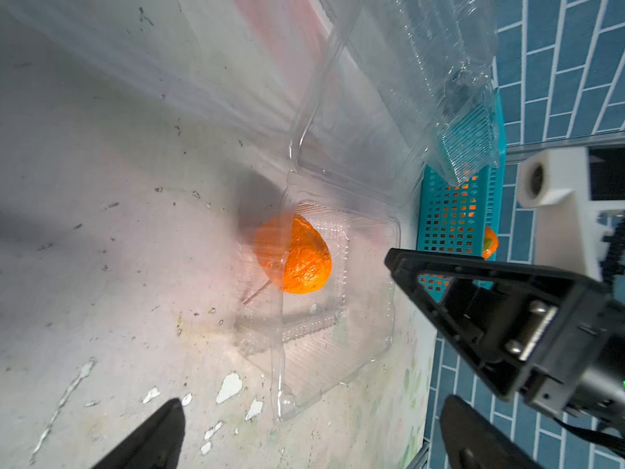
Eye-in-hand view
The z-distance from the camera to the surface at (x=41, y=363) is 11.0 cm.
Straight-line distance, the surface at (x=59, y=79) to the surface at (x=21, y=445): 14.5 cm.
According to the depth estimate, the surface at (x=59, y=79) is 11.4 cm from the camera.
